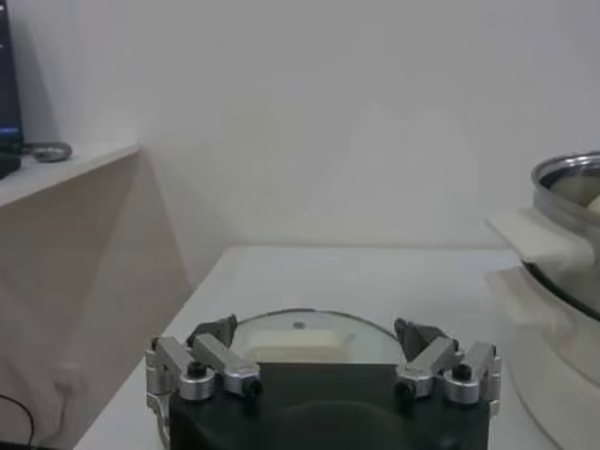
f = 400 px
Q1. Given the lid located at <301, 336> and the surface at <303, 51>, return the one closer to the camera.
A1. lid located at <301, 336>

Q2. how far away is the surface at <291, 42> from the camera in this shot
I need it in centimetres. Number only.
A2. 65.2

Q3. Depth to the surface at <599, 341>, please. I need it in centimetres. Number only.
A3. 27.8

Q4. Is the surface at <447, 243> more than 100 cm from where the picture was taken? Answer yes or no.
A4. no

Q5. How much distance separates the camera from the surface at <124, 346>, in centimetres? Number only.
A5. 93.6

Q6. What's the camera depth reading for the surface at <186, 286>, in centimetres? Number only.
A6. 84.9

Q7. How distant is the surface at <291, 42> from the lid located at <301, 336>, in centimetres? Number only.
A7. 48.0

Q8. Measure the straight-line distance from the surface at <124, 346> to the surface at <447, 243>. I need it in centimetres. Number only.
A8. 75.4

